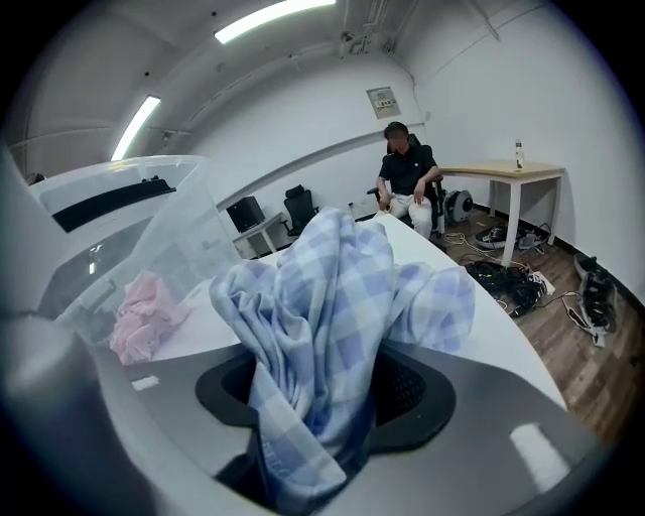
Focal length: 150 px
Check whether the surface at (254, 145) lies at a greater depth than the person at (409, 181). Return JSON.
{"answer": true}
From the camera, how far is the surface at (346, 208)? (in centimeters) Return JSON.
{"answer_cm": 272.7}
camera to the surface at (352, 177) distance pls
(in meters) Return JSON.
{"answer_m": 2.439}
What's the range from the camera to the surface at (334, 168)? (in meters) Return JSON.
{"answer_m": 2.381}
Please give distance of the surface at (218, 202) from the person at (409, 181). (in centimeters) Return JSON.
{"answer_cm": 326.0}
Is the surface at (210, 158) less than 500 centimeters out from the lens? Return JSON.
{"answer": true}
